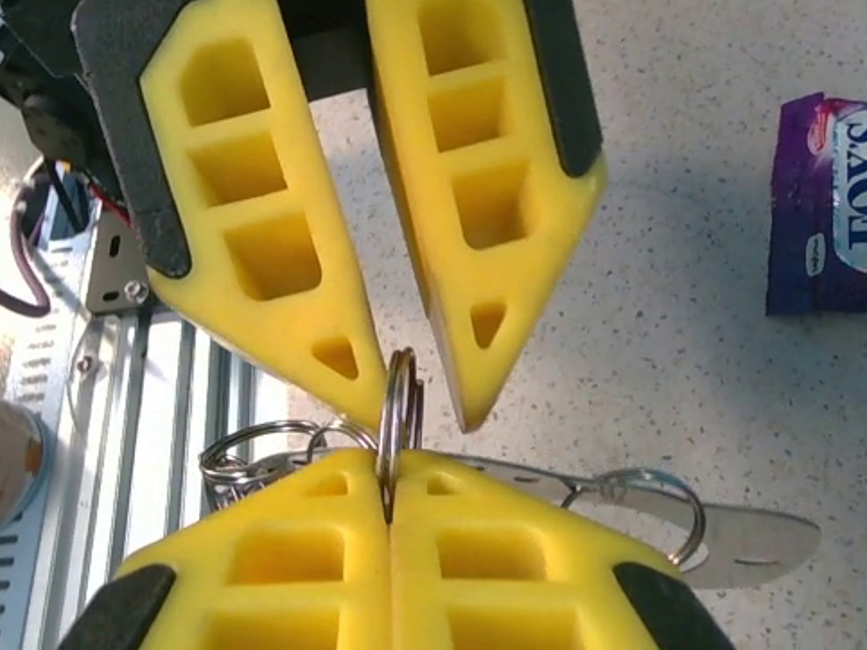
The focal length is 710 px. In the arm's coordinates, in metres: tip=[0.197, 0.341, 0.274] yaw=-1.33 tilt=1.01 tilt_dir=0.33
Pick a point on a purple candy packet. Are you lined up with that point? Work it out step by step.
Purple candy packet: at (864, 169)
Spot straight below the gripper: (480, 603)
Error right in the picture: about 0.211 m
Error up in the picture: about 0.189 m
Picture right, in the arm's axes = (cos(yaw), sin(yaw)) = (cos(-1.33), sin(-1.33)) = (0.238, -0.971)
Picture up, in the arm's axes = (-sin(yaw), cos(yaw)) = (0.971, 0.238)
Move = error right * picture right + error up * picture up = 0.211 * (0.238, -0.971) + 0.189 * (0.971, 0.238) = (0.234, -0.160) m
New position = tip + move = (0.197, 0.341) + (0.234, -0.160) = (0.431, 0.181) m
Length of the move = sqrt(0.234^2 + (-0.160)^2) = 0.283 m
Lined up (within 0.02 m)? 0.283 >= 0.02, so no
